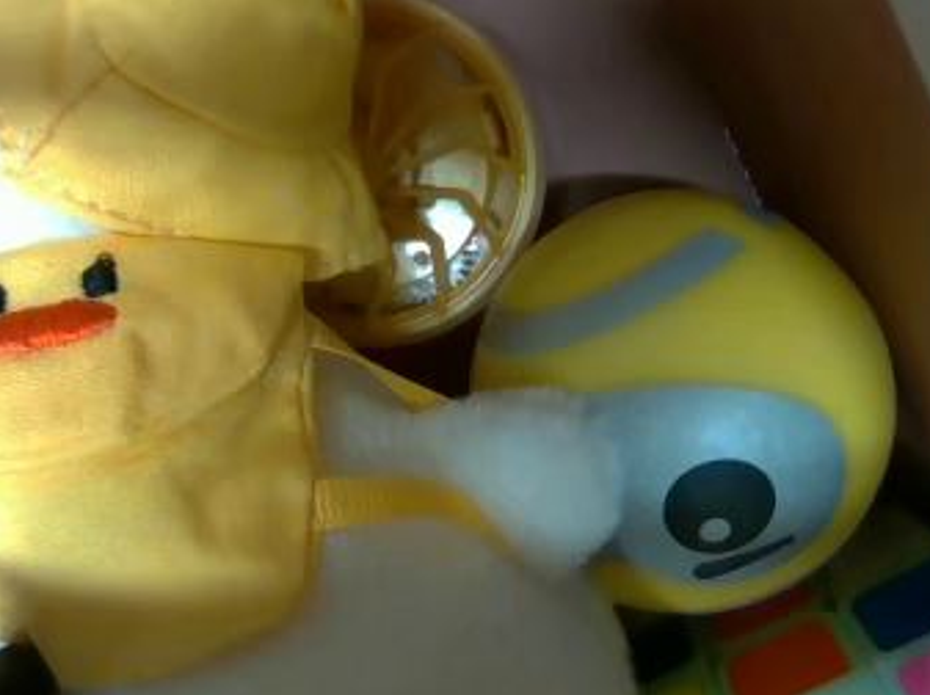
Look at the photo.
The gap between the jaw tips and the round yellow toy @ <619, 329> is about 4.3 centimetres.
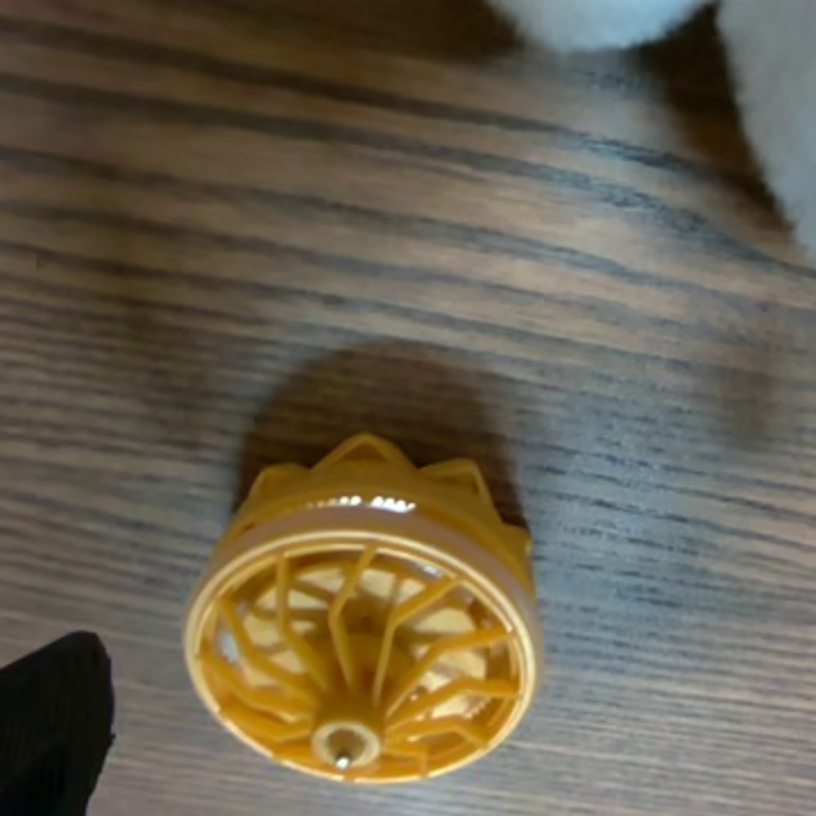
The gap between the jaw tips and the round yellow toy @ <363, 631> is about 1.5 centimetres.
